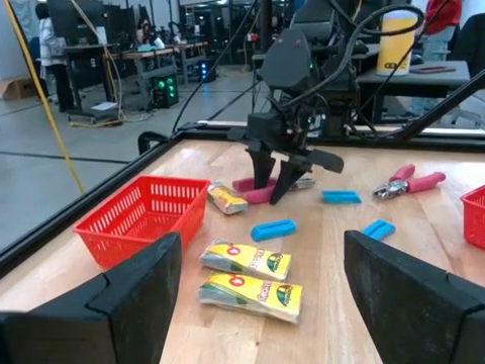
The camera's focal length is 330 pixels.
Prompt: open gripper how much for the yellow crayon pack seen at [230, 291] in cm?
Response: 3.0 centimetres

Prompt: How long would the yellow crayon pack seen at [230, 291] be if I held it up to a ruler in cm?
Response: 9.0 centimetres

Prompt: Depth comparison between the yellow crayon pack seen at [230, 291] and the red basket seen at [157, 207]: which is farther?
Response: the red basket

